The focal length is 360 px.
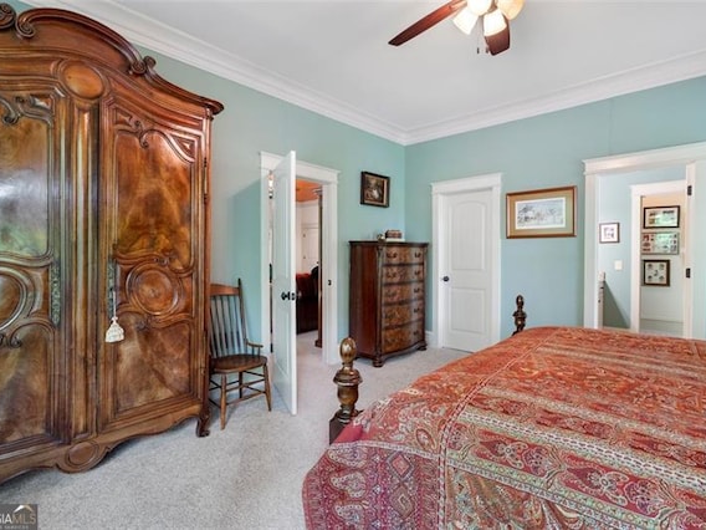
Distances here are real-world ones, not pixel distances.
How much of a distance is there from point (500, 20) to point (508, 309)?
2.87 metres

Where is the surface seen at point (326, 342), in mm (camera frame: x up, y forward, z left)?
(-849, 3993, 289)

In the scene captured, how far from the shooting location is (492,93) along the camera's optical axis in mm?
3564

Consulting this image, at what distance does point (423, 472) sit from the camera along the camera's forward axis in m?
1.06

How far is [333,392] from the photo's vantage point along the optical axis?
312cm

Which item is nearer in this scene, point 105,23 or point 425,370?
point 105,23

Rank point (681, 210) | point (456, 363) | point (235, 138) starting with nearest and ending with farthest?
point (456, 363) → point (235, 138) → point (681, 210)

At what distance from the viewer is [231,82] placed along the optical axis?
120 inches

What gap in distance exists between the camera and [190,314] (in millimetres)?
2288

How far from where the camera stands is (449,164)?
14.5ft

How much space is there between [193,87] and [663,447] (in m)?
3.30

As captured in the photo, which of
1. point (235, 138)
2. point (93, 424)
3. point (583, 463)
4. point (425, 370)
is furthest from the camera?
point (425, 370)

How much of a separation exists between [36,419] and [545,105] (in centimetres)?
459

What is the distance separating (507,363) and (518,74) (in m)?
2.76

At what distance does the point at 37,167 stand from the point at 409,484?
2.10m

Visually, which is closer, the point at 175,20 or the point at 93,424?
the point at 93,424

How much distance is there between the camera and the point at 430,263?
456 cm

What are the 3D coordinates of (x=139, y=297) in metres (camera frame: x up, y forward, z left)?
(-0.18, 2.06, 1.19)

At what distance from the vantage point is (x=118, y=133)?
1955 millimetres

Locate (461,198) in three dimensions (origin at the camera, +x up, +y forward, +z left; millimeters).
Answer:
(804, 4388, -1318)

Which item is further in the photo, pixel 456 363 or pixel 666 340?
pixel 666 340

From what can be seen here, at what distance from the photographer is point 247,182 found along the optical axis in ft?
10.4

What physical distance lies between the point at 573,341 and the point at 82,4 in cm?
351
